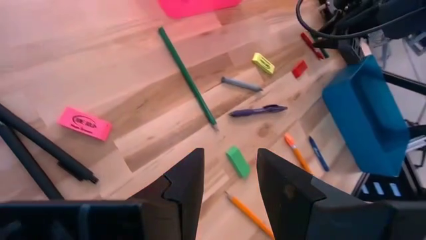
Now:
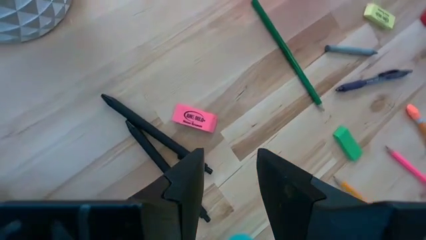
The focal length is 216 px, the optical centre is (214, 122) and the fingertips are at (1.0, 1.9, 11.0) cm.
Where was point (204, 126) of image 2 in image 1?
[94, 132]
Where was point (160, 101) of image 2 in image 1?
[44, 102]
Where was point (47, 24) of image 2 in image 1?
out of view
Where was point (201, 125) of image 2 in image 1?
[91, 131]
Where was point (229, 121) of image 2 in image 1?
[124, 131]
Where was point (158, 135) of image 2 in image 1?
[36, 137]
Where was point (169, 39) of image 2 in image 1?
[70, 43]
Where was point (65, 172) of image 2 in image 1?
out of view
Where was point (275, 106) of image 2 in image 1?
[173, 122]
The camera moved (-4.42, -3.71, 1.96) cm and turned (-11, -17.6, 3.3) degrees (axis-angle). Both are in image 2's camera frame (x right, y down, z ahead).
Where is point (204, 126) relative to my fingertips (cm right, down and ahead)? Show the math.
Same point in image 1: (94, 132)
Lens distortion: small
Corrected for the turn = (94, 132) rotated by (11, 17.6, -3.3) degrees = (169, 96)
Disparity in x = 169 - 204 = -35 px
Pixels from centre = 169 - 214 = -45 px
Depth = (focal length · move right - pixels from centre · move ahead) / disparity = (216 · (-4.42) - (-45) · 1.96) / (-35) = (-954.72 - (-88.2)) / (-35) = -866.52 / (-35) = 24.8 cm
Right of the camera = (x - centre x) · depth / focal length = (204 - 214) · 24.8 / 216 = -1.1 cm
Down from the camera = (y - centre y) · depth / focal length = (126 - 122) · 24.8 / 216 = 0.5 cm
From the fingertips = (right, down, depth) - fingertips = (-1.1, 0.5, 24.8) - (1.0, 1.9, 11.0) = (-2.1, -1.4, 13.8) cm
Between the fingers? no
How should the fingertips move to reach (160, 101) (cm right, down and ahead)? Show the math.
Same point in image 1: (44, 102)
Lens distortion: small
Corrected for the turn = (44, 102) rotated by (11, 17.6, -3.3) degrees = (128, 72)
Disparity in x = 128 - 160 = -32 px
Pixels from centre = 128 - 214 = -86 px
Depth = (focal length · move right - pixels from centre · move ahead) / disparity = (216 · (-4.42) - (-86) · 1.96) / (-32) = (-954.72 - (-168.56)) / (-32) = -786.16 / (-32) = 24.6 cm
Right of the camera = (x - centre x) · depth / focal length = (160 - 214) · 24.6 / 216 = -6.2 cm
Down from the camera = (y - centre y) · depth / focal length = (101 - 122) · 24.6 / 216 = -2.4 cm
From the fingertips = (right, down, depth) - fingertips = (-6.2, -2.4, 24.6) - (1.0, 1.9, 11.0) = (-7.2, -4.3, 13.6) cm
Between the fingers? no
